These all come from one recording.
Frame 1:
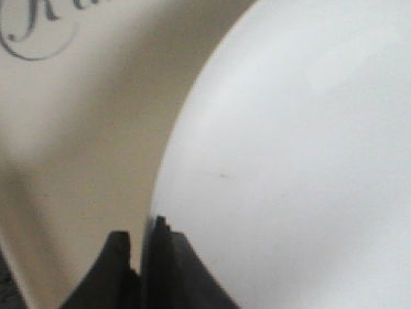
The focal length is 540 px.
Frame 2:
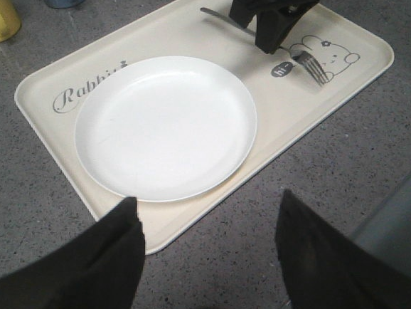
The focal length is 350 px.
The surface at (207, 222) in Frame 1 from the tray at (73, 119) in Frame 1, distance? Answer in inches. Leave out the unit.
2.4
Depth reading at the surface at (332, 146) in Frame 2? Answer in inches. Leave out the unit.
13.8
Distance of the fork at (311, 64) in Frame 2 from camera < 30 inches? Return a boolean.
true
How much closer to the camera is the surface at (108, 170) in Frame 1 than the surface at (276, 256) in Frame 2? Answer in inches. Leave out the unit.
4.2
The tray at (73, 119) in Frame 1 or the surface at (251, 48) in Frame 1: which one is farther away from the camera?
tray at (73, 119) in Frame 1
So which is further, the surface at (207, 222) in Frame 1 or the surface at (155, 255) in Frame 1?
surface at (207, 222) in Frame 1
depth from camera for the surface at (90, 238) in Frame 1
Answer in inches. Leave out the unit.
7.3
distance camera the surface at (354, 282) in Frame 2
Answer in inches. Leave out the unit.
2.9
